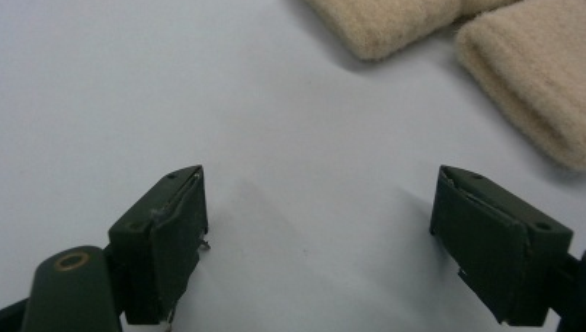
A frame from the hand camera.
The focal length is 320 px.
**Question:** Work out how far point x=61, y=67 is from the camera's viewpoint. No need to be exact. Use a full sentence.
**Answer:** Along the camera's viewing axis, point x=61, y=67 is 143 mm out.

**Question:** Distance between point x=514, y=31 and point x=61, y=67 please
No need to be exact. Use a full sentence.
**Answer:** distance from point x=514, y=31 to point x=61, y=67 is roughly 191 mm

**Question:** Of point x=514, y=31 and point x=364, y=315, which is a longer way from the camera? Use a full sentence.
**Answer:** Between point x=514, y=31 and point x=364, y=315, the greater distance from the camera belongs to point x=514, y=31.

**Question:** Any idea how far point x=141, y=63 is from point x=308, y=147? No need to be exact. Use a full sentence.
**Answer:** Point x=141, y=63 and point x=308, y=147 sit about 88 mm from each other.

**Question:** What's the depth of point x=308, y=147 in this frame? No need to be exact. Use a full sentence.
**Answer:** The camera sees point x=308, y=147 at a depth of 121 mm.

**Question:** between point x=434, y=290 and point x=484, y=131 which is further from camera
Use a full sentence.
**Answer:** Given point x=434, y=290 and point x=484, y=131, the farther one from the lens is point x=484, y=131.

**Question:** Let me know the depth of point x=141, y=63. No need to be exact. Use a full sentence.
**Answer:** By my estimate, point x=141, y=63 is 144 mm from the camera.

